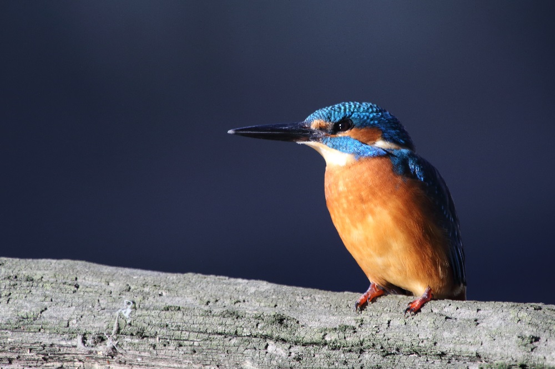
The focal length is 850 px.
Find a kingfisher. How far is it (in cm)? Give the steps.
Location: (383, 202)
Opposite edges: (319, 109), (449, 298)
Size in pixels = √((449 - 319)² + (298 - 109)²) = 229 px
Real size ≈ 9.8 cm
Distance from the camera = focal length · real size / size in pixels = 850 · 9.8 / 229 = 36.4 cm
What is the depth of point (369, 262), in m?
0.362
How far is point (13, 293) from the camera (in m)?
0.313
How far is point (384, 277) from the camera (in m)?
0.366
